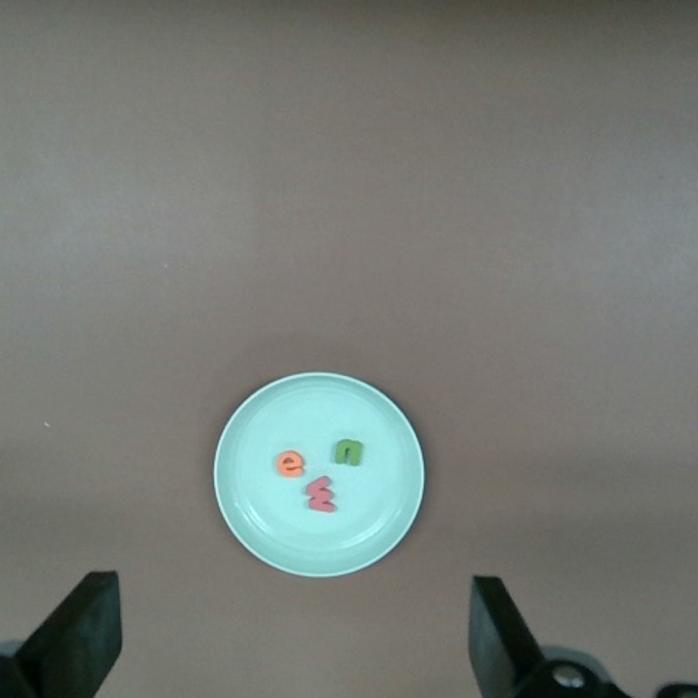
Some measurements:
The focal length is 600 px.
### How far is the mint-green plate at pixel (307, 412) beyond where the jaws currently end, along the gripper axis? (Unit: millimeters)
Along the tool axis, the mint-green plate at pixel (307, 412) sits beyond the tool tip by 408 millimeters.

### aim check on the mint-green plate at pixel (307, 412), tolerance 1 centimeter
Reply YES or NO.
NO

